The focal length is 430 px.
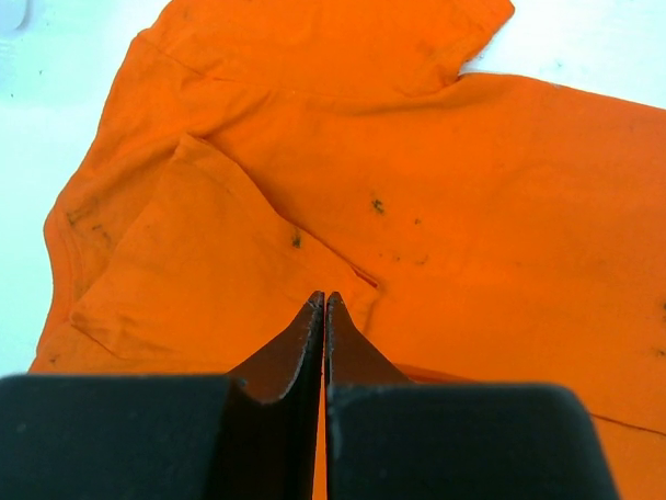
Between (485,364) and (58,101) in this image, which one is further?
(58,101)

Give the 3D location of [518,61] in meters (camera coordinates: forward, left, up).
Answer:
(0.237, -0.105, 0.107)

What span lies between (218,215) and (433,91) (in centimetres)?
15.0

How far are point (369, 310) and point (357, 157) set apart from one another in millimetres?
94

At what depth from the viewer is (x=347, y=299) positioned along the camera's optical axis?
0.263 meters

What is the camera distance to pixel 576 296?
9.66 inches

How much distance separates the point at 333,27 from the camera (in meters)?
0.247

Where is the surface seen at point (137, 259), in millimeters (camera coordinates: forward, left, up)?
(299, 135, -6)

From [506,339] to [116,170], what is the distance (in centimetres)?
27.4

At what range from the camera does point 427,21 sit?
23.8 centimetres

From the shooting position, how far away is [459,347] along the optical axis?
26.1 cm

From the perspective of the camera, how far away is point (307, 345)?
0.095 meters

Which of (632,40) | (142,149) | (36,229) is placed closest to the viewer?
(632,40)

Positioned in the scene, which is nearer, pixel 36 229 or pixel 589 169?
pixel 589 169

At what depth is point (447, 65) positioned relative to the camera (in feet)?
0.783

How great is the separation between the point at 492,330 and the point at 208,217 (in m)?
0.190

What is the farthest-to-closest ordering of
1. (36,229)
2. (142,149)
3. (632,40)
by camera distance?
(36,229), (142,149), (632,40)

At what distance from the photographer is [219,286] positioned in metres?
0.276

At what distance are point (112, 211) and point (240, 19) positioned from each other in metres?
0.154

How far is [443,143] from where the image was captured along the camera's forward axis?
24.6 cm

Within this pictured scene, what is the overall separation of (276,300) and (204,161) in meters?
0.099

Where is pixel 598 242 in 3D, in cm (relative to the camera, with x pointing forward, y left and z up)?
(24.0, -15.3, 0.4)
